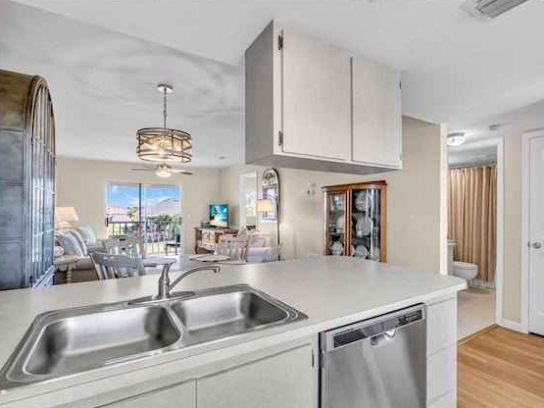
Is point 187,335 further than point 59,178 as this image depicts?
No

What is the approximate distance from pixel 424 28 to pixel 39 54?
252 centimetres

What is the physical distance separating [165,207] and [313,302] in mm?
7423

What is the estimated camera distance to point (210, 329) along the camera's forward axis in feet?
4.24

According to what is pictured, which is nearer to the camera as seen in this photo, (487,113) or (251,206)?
(487,113)

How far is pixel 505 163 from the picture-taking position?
319 cm

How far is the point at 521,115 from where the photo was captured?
2529 millimetres

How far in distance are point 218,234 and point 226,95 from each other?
15.1 feet

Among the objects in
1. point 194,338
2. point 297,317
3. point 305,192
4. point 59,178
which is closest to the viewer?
point 194,338

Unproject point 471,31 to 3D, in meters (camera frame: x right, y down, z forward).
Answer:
(0.99, -0.85, 1.38)

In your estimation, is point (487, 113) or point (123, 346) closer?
point (123, 346)

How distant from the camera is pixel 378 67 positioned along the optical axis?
5.70 feet

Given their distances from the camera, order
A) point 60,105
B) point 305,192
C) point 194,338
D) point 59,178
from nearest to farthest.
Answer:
point 194,338 → point 60,105 → point 305,192 → point 59,178

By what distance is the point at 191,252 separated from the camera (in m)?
8.18

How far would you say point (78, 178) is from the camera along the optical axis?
6.95 meters

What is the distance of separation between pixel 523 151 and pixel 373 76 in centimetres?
250

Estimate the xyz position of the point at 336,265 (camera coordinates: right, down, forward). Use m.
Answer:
(0.48, 0.45, 2.08)

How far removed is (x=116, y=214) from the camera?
743cm

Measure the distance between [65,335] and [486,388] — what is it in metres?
2.66

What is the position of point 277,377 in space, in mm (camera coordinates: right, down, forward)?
(21, 574, 955)

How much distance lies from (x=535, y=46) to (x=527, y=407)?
225 cm

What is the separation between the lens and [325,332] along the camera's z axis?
1.06 meters

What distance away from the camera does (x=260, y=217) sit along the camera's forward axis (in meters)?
6.59
